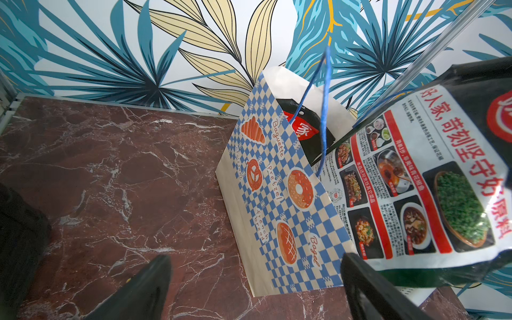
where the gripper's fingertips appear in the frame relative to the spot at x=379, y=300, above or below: above
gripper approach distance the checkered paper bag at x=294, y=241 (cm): 10.9
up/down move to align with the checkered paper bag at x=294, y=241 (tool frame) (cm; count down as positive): 11.7
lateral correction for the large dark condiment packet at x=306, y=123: right
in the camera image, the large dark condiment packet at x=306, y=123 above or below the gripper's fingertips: above
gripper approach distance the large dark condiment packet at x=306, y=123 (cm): 27.4
